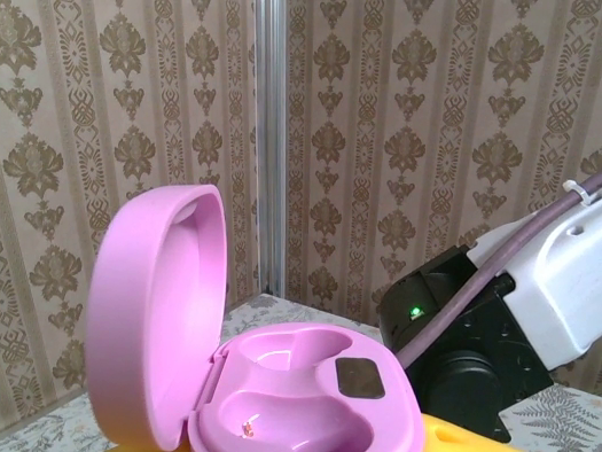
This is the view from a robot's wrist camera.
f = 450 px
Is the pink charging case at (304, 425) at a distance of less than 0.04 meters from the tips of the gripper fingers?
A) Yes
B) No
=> A
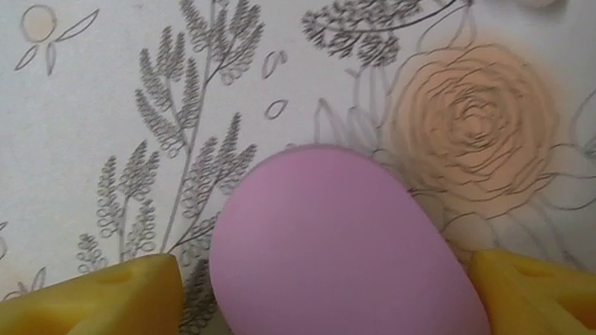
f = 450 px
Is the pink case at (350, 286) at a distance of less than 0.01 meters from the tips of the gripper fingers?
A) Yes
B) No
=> B
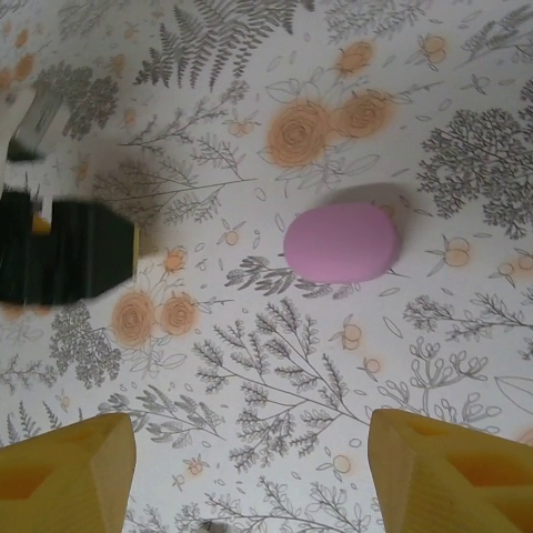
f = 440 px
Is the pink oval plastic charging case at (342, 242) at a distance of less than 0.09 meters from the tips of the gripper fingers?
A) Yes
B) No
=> B
